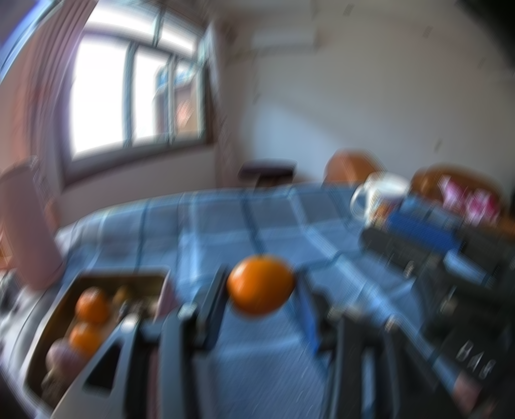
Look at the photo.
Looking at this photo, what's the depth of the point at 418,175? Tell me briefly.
It's 184.2cm away.
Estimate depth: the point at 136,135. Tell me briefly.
Its depth is about 123.6cm.
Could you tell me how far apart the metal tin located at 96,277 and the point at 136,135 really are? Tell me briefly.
They're about 150.9cm apart.
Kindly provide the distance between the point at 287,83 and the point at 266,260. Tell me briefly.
My estimate is 263.3cm.
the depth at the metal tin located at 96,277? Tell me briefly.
That's 18.3cm.
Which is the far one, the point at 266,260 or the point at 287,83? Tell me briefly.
Looks like the point at 287,83.
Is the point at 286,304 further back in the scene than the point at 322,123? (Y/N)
N
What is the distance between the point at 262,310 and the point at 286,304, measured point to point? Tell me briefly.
Around 13.2cm, point to point.
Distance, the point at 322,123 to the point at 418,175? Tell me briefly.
About 140.3cm, straight-line.
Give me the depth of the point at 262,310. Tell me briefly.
Maybe 9.6cm.
